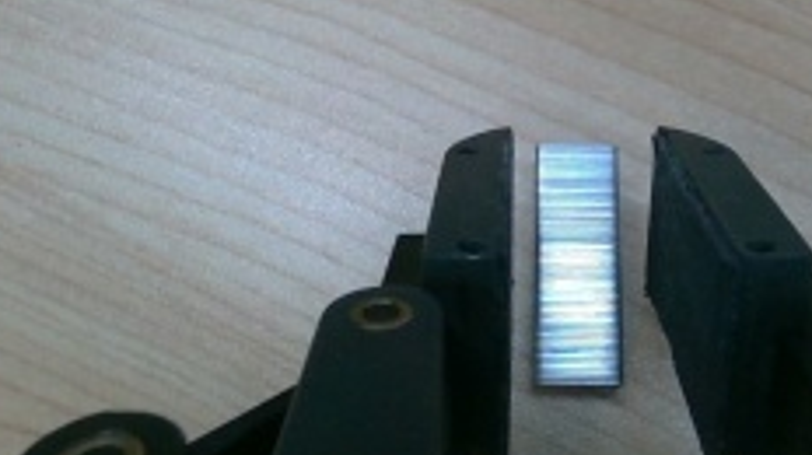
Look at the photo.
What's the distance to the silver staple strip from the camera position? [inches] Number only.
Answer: 4
